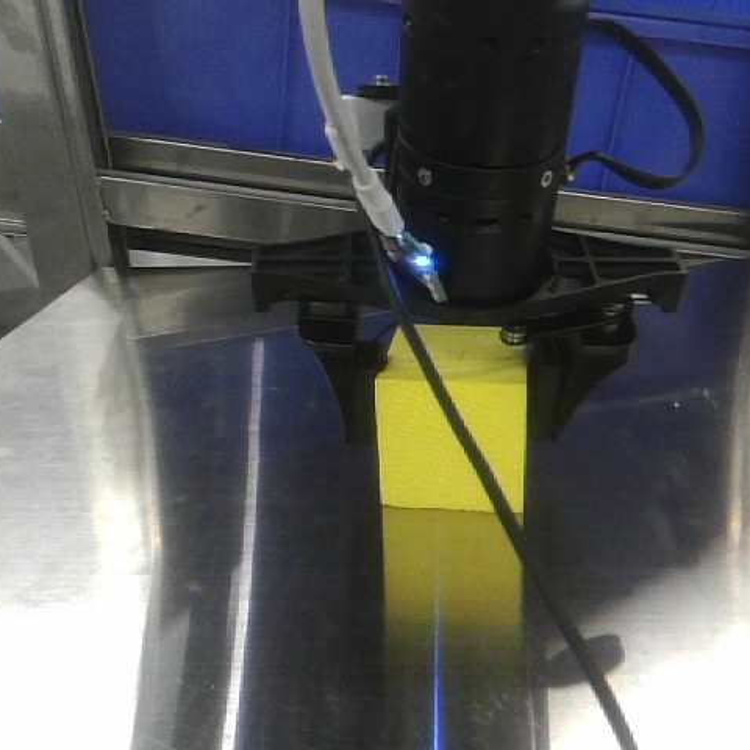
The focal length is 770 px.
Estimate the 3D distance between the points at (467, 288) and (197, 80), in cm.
54.8
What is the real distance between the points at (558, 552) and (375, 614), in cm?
8.9
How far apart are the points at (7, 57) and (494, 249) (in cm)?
53.0
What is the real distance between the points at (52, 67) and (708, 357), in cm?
63.7
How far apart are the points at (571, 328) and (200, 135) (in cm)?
55.4
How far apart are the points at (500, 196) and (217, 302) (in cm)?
48.3
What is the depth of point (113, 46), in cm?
69.1
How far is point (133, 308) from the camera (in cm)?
68.0
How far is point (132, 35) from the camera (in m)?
0.685
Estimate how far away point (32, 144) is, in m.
0.616
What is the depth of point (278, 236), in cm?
65.6
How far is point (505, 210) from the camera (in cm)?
24.7
